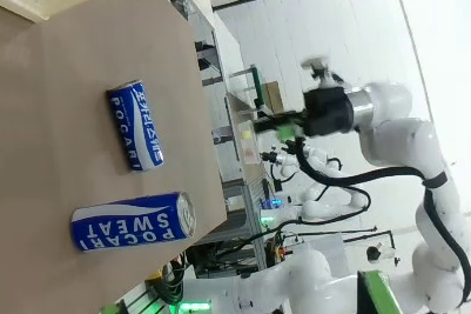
Would you mind estimating how wide the can at column 153, row 219 is?
Answer: 49 millimetres
How far off is the can at column 153, row 219 from whoever took this picture?
Answer: 430 millimetres
